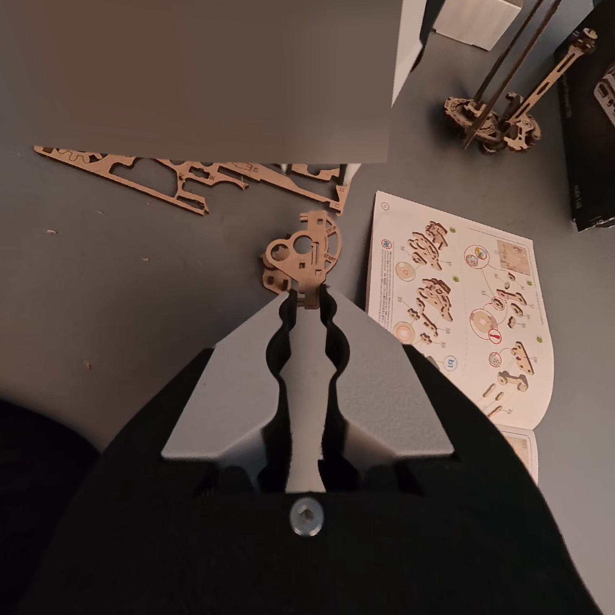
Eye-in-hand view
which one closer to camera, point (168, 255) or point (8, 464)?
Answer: Point (8, 464).
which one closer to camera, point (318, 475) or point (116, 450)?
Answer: Point (116, 450).
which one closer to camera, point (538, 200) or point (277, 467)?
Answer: Point (277, 467).
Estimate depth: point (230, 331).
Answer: Approx. 173 mm.
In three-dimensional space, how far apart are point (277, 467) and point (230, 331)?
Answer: Approx. 83 mm.
